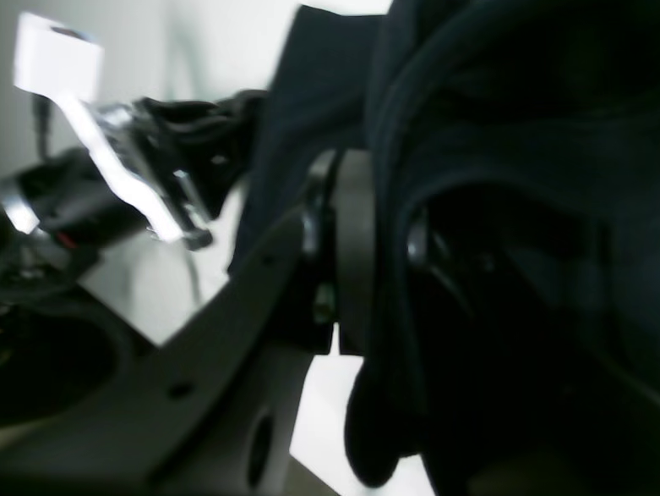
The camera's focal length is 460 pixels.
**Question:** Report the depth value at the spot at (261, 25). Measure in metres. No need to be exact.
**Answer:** 0.33 metres.

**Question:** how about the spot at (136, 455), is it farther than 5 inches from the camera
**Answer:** Nope.

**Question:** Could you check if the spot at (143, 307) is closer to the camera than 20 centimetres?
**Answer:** Nope.

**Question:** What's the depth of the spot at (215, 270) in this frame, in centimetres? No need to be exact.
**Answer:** 36 centimetres.

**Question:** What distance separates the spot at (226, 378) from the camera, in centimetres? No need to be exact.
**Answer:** 6 centimetres.

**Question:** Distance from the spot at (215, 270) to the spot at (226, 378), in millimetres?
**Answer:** 309 millimetres.

